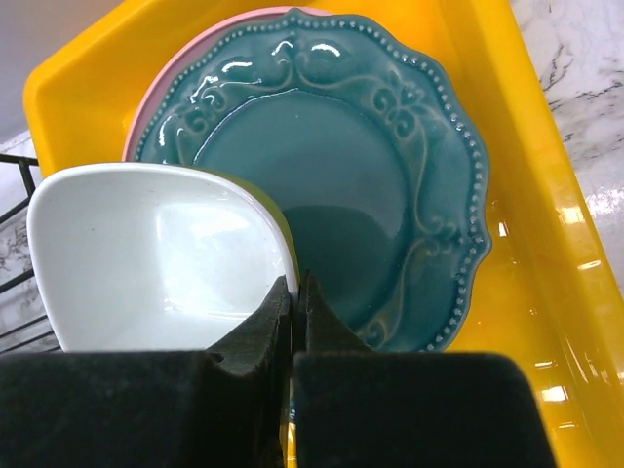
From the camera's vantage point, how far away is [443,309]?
0.527ft

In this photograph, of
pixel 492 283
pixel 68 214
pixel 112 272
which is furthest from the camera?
pixel 492 283

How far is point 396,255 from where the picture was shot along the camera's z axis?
0.600 feet

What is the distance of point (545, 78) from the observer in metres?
0.181

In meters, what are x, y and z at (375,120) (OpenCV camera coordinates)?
(0.030, -0.057, 0.187)

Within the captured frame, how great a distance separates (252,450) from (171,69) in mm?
222

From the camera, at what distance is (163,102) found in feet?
0.743

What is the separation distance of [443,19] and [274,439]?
0.673ft

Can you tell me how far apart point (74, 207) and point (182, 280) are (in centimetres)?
5.5

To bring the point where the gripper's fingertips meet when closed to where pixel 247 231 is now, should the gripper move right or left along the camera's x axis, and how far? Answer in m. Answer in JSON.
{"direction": "left", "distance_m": 0.022}

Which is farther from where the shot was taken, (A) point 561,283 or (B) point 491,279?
(B) point 491,279

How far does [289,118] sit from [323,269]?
85 millimetres

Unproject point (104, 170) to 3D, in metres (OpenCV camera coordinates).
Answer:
(-0.068, -0.022, 0.124)

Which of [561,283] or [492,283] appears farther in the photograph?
[492,283]

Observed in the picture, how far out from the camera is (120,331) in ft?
0.548

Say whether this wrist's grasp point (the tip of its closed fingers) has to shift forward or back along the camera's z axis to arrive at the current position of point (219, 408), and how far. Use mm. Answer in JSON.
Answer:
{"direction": "back", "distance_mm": 104}

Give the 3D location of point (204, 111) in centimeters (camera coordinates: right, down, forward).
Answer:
(-6.5, -7.3, 22.5)

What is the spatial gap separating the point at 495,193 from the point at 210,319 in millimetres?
151

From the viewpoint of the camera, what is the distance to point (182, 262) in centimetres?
17.2

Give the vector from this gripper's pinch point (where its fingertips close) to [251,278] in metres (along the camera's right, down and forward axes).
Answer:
(-0.022, -0.001, 0.019)

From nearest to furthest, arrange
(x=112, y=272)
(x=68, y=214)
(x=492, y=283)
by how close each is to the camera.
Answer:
(x=68, y=214), (x=112, y=272), (x=492, y=283)

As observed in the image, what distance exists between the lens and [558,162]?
130 millimetres

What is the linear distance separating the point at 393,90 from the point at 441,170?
0.143 feet

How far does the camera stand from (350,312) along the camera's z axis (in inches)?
7.63

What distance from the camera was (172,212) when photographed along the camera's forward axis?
0.160 m

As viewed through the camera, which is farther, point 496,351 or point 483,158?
point 496,351

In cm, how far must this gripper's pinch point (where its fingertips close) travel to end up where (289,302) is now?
3.2
